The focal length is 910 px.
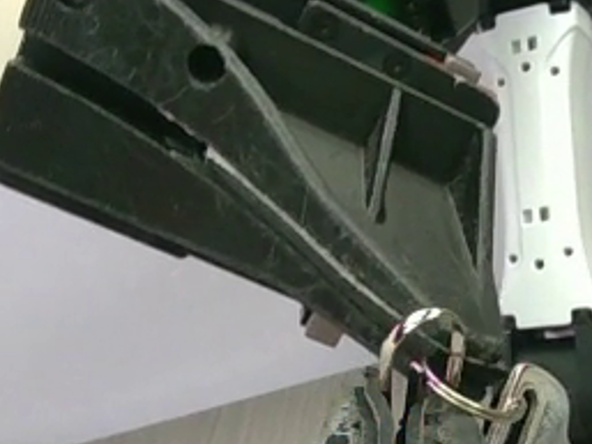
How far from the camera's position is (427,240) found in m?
0.167

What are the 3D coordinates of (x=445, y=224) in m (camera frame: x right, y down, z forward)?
(0.030, 0.000, 0.181)

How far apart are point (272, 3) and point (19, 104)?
5.9cm

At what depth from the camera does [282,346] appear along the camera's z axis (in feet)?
2.958

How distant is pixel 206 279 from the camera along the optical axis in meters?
0.881

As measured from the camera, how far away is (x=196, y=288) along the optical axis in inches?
34.99

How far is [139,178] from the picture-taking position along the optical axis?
18.9 cm

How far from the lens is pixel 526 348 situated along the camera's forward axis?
0.507 meters

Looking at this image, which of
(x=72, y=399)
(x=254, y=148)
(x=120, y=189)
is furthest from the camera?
(x=72, y=399)

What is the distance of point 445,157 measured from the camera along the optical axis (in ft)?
0.665

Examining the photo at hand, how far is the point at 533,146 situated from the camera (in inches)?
20.51

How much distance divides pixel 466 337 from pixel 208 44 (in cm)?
7.7

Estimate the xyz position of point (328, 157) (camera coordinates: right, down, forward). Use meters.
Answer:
(0.007, -0.013, 0.186)

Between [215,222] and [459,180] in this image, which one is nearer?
[215,222]

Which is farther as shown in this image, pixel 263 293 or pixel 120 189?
pixel 263 293

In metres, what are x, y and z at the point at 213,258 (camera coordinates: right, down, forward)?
(-0.015, 0.007, 0.178)

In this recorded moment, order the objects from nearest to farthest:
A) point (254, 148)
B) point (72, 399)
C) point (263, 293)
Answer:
point (254, 148)
point (263, 293)
point (72, 399)

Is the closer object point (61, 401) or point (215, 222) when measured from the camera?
point (215, 222)

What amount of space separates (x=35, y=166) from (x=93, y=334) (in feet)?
2.476

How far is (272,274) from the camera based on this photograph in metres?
0.167

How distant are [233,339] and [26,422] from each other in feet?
0.833

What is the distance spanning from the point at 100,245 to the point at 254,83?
2.395 feet

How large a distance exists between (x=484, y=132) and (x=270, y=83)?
48 millimetres
